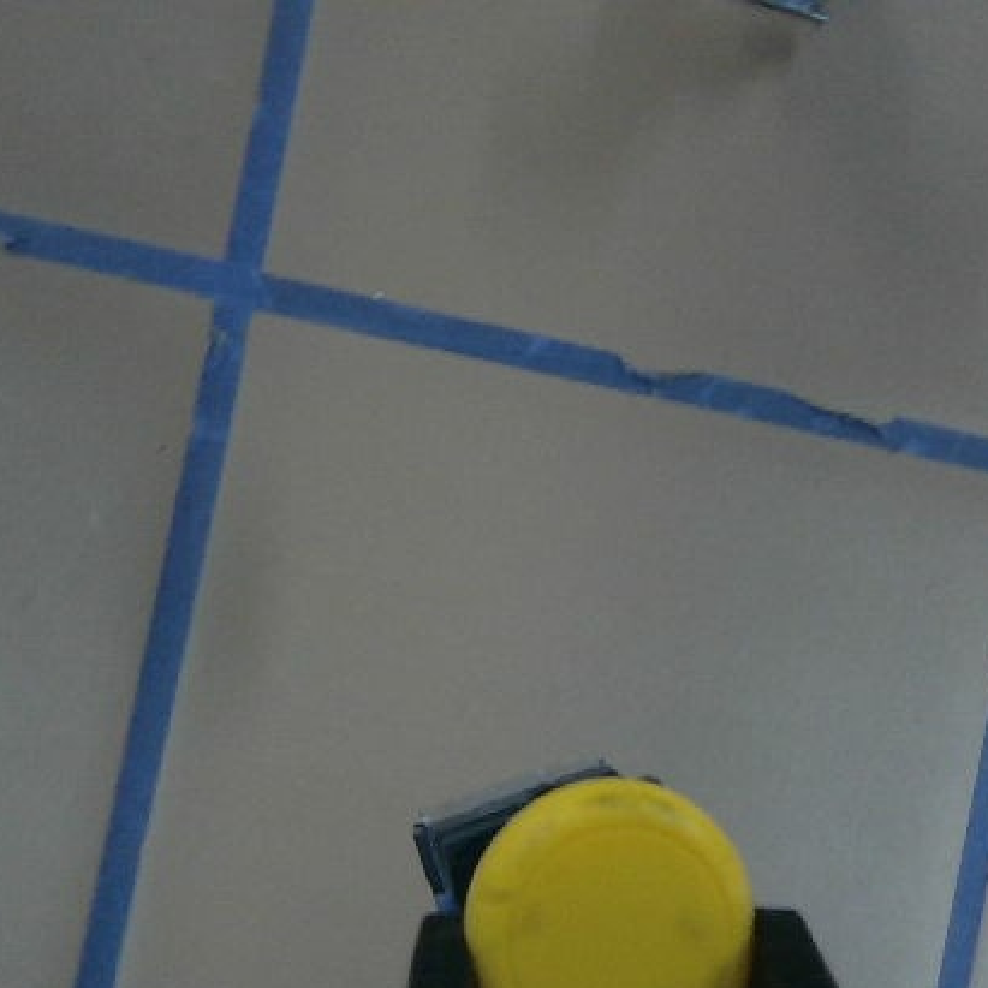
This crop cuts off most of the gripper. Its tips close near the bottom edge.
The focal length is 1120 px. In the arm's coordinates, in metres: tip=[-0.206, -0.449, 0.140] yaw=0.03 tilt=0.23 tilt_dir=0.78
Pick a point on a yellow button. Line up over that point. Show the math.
Yellow button: at (609, 933)
Spot straight below the gripper: (608, 979)
Offset right in the picture ≈ -0.004 m
Offset up in the picture ≈ 0.011 m
Picture right, in the arm's axes = (cos(yaw), sin(yaw)) = (cos(0.03), sin(0.03)) = (1.000, 0.030)
Picture up, in the arm's axes = (-sin(yaw), cos(yaw)) = (-0.030, 1.000)
Move = offset right × picture right + offset up × picture up = -0.004 × (1.000, 0.030) + 0.011 × (-0.030, 1.000) = (-0.004, 0.011) m
Goal = tip + move = (-0.206, -0.449) + (-0.004, 0.011) = (-0.210, -0.438) m
Distance to move = √((-0.004)² + 0.011²) = 0.012 m
Lined up before moving (within 0.02 m)? 0.012 < 0.02, so yes
